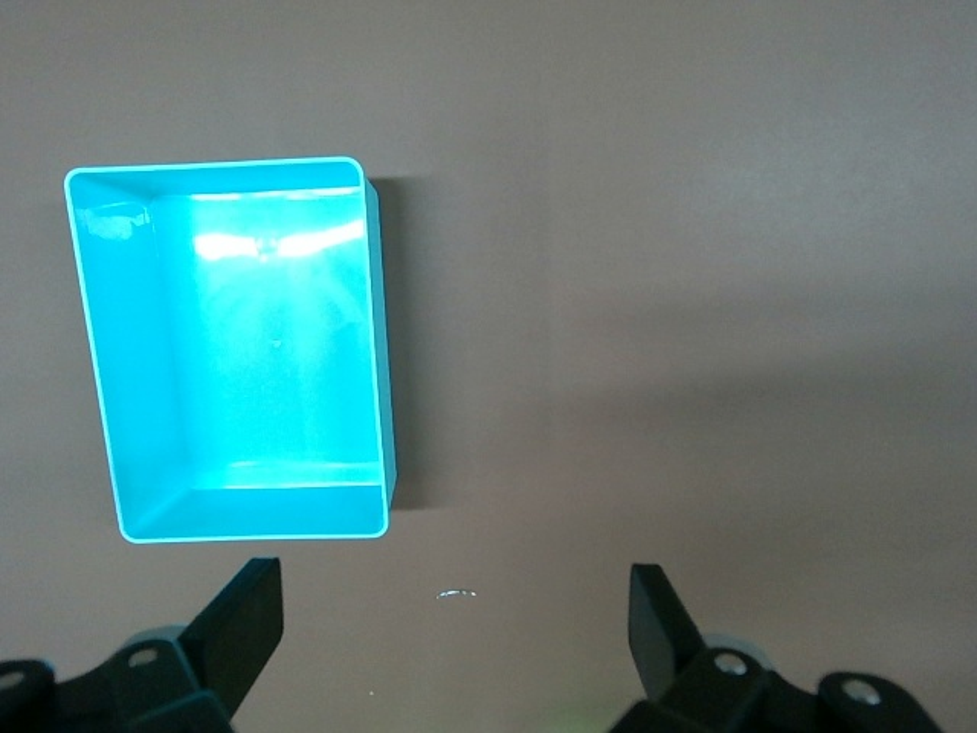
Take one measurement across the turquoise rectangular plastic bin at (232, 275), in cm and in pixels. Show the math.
Real size ≈ 32.2 cm
Opposite edges: (219, 164), (244, 537)
Apparent size = sqrt((244 - 219)^2 + (537 - 164)^2) = 374 px
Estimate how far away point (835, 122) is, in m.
0.552
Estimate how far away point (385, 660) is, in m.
0.658
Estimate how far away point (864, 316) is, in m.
0.585
